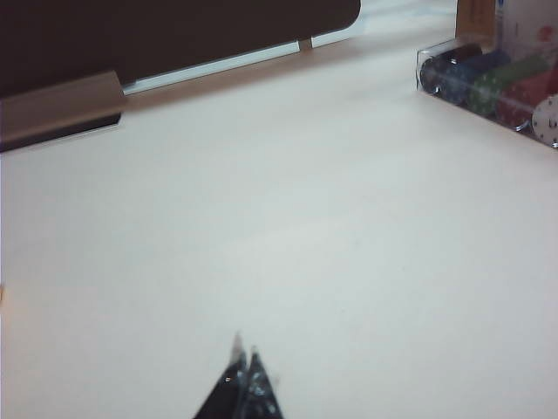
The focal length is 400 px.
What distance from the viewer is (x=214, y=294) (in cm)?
28.3

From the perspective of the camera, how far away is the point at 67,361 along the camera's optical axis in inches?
10.26

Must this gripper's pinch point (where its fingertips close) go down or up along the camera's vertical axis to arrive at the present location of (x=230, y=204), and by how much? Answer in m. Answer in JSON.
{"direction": "up", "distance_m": 0.040}

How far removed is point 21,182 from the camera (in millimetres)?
501

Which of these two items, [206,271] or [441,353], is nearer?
[441,353]

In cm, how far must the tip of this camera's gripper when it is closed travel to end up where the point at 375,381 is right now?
14.0

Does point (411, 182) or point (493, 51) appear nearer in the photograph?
point (411, 182)

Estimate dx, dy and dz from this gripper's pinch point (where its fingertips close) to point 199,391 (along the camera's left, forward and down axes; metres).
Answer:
(0.039, 0.130, 0.067)

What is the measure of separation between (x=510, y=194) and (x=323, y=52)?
469 millimetres

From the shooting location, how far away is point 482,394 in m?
0.195

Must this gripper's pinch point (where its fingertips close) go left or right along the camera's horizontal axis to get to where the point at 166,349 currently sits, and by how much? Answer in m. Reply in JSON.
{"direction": "left", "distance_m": 0.066}

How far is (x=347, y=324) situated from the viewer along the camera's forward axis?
24.2cm

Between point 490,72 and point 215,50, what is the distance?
0.445 metres

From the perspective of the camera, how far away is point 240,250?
0.316 metres

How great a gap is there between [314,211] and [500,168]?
0.160m

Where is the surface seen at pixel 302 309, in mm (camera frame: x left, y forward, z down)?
(-12, 258, 66)

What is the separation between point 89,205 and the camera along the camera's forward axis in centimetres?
42.0

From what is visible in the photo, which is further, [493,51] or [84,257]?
[493,51]

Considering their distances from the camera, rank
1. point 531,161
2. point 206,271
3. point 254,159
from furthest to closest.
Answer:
point 254,159, point 531,161, point 206,271

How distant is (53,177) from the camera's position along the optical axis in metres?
0.494

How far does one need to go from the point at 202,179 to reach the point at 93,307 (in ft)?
0.557

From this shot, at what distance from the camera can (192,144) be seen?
1.612 feet

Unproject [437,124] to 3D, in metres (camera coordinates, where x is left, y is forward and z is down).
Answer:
(-0.159, 0.414, -0.087)

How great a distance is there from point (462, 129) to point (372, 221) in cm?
16.3

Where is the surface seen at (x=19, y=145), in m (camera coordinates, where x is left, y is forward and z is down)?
(0.404, 0.608, -0.096)

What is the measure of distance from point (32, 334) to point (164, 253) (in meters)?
0.107

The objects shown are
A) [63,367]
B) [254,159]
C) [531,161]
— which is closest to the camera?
[63,367]
